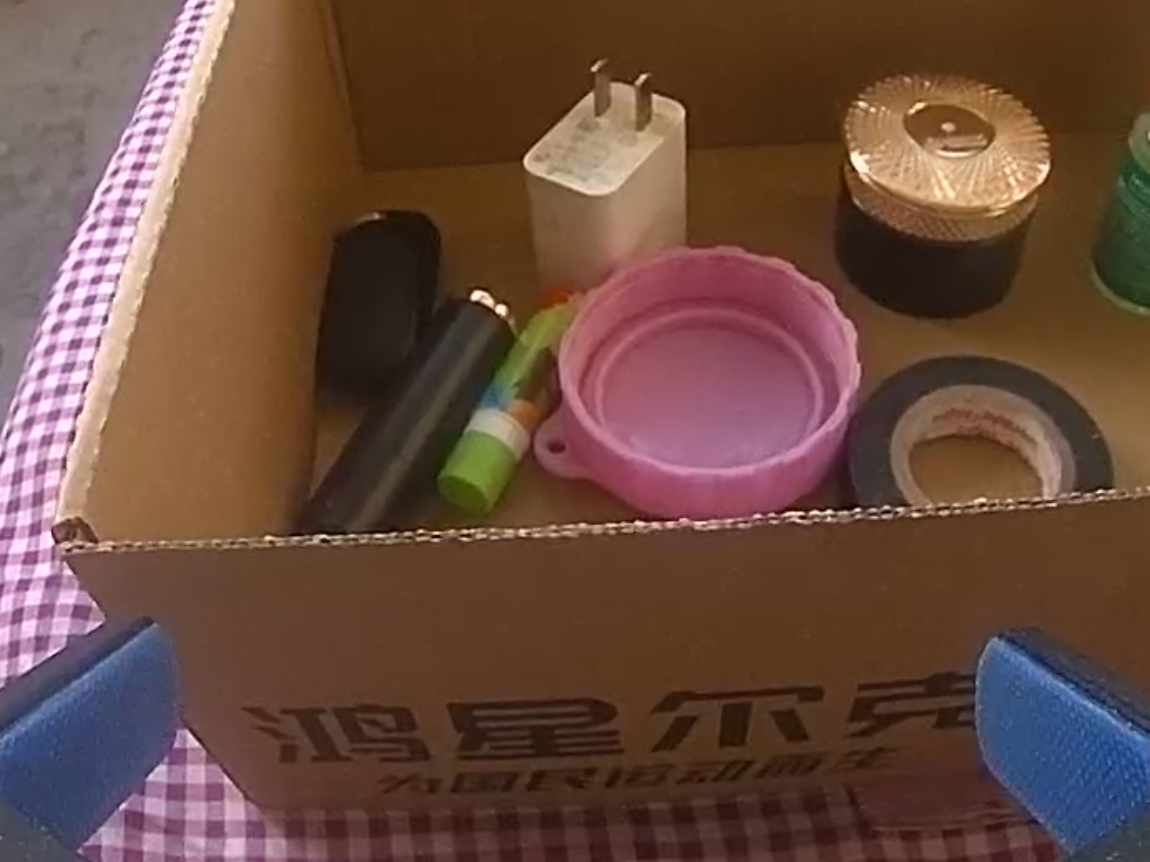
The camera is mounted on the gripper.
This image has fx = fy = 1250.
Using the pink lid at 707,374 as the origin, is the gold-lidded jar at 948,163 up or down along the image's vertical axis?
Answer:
Up
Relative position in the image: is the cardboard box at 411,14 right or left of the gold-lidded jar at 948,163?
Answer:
Left
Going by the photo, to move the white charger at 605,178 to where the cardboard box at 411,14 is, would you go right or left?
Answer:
Left
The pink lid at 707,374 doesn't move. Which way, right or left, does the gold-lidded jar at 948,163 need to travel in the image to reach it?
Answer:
Left
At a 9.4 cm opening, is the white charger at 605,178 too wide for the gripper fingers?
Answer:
Nope
